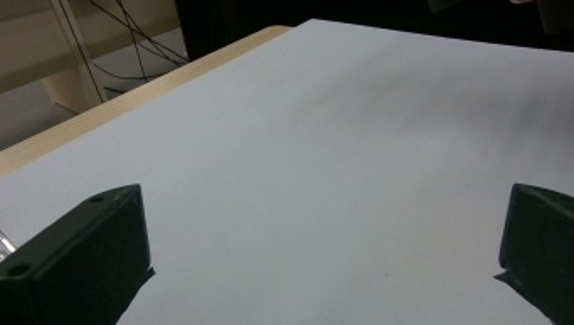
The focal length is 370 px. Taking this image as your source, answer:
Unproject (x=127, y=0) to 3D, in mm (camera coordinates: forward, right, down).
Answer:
(1701, -734, -743)

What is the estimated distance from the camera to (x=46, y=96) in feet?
7.17

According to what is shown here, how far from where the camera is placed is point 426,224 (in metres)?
0.28

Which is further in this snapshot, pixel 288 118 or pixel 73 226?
pixel 288 118

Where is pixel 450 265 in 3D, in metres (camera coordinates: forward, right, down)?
(0.245, 0.112, 0.070)

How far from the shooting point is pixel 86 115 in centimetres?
49.6

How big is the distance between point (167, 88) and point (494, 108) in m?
0.44

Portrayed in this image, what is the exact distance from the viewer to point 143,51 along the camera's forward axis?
2.21m

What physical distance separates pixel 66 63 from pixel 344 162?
165.7cm

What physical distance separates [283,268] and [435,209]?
132mm

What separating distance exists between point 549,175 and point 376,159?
5.92 inches

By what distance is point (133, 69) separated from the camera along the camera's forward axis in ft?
7.28

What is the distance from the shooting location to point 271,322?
0.719 feet

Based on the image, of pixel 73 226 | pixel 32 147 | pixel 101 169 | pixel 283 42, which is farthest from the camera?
pixel 283 42

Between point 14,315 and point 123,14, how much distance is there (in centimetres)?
193.0

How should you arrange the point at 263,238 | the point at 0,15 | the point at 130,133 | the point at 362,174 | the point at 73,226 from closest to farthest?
the point at 73,226 → the point at 263,238 → the point at 362,174 → the point at 130,133 → the point at 0,15

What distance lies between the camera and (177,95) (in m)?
0.48

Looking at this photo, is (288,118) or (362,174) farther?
(288,118)

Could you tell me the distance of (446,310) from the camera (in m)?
0.22

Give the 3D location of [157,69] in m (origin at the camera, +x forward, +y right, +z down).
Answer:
(2.178, -0.763, -0.546)

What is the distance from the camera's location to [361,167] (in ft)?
1.11

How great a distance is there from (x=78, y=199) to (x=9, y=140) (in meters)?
1.87

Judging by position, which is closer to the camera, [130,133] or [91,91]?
[130,133]
